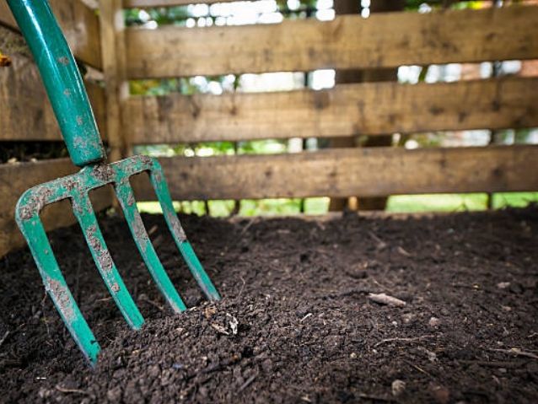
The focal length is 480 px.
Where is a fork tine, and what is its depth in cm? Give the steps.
Location: (56, 282)
Endpoints: (20, 199), (94, 363)
Span in the image = √((94 − 20)² + (363 − 199)²) = 180 px
Real span ≈ 21.0 cm
Distance from the camera = focal length × real span ÷ span in the image = 480 × 21.0 ÷ 180 = 56.0 cm
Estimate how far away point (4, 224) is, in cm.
75.4
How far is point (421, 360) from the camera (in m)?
0.579
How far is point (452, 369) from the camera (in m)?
0.563
